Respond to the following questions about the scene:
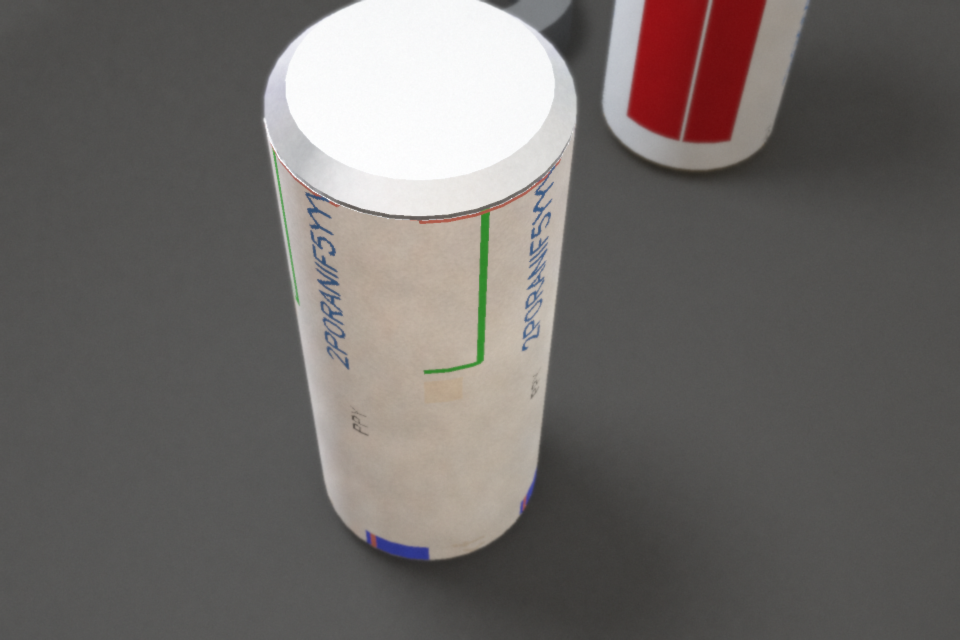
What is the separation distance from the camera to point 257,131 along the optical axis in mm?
388

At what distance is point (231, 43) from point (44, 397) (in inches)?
5.55

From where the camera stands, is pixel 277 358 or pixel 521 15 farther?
pixel 521 15

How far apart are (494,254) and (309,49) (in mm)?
47

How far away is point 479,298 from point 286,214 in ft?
0.120

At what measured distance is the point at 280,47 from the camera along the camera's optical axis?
410 mm

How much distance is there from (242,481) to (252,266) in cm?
6.9

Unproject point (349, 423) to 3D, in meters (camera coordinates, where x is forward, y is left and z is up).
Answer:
(0.259, 0.027, -0.021)

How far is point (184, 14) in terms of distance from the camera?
1.373ft

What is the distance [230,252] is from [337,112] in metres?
0.162

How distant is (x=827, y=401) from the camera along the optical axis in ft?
1.096

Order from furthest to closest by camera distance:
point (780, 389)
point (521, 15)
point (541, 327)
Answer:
1. point (521, 15)
2. point (780, 389)
3. point (541, 327)

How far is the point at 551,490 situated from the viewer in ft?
1.039

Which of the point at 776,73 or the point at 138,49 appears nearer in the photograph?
the point at 776,73

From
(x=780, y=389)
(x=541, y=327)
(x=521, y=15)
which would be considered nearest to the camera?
(x=541, y=327)

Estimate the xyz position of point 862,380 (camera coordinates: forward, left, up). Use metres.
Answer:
(0.338, -0.103, -0.016)

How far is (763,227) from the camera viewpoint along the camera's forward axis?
36.9cm

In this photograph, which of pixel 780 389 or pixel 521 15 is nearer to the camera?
pixel 780 389

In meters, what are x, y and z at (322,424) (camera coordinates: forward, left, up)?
(0.274, 0.034, -0.023)

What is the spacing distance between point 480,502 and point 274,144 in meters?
0.108

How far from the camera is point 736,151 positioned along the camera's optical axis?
373 millimetres

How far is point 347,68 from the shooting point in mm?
212

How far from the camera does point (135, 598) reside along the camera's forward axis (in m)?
0.298
